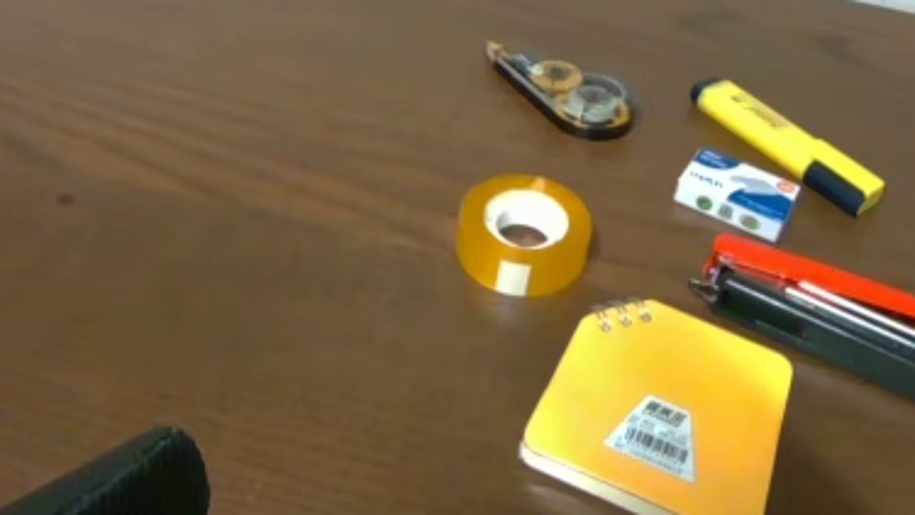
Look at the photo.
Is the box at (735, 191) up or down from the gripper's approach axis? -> down
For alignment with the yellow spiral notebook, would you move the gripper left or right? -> right
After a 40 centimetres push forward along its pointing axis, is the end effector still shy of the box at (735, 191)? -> no
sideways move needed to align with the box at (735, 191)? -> right: 7.3 centimetres
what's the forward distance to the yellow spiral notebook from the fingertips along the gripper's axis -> 13.8 centimetres
